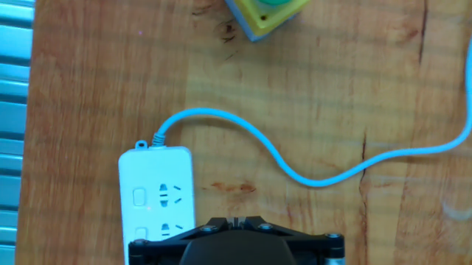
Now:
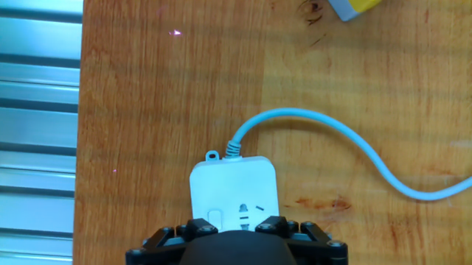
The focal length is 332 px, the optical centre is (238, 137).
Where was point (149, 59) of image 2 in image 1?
[90, 62]
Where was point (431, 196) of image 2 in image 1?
[319, 183]
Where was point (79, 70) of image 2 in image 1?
[29, 68]
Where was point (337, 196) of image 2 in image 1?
[244, 181]
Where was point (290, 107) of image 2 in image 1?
[208, 107]
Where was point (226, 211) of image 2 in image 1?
[148, 190]
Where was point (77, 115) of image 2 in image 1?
[25, 106]
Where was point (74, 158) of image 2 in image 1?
[22, 142]
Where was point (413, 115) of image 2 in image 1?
[306, 119]
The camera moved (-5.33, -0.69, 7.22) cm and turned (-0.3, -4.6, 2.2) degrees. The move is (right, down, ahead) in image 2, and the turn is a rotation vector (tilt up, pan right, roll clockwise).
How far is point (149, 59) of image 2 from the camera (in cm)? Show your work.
Match in image 1: (90, 62)
Lens distortion: small
With the camera's turn undone = (90, 62) rotated by (0.3, 4.6, -2.2) degrees = (118, 68)
Parallax in x = 118 - 149 = -31 px
Pixels from centre = 118 - 238 = -120 px
Depth = (focal length * move right - pixels from centre * move ahead) / parallax = (332 * (-5.33) - (-120) * 7.22) / (-31) = (-1769.56 - (-866.4)) / (-31) = -903.16 / (-31) = 29.1 cm
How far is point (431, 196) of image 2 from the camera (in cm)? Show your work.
Match in image 1: (319, 183)
Lens distortion: small
With the camera's turn undone = (319, 183) rotated by (0.3, 4.6, -2.2) degrees = (350, 179)
Parallax in x = 350 - 431 = -81 px
Pixels from centre = 350 - 238 = 112 px
Depth = (focal length * move right - pixels from centre * move ahead) / parallax = (332 * (-5.33) - 112 * 7.22) / (-81) = (-1769.56 - 808.64) / (-81) = -2578.2 / (-81) = 31.8 cm
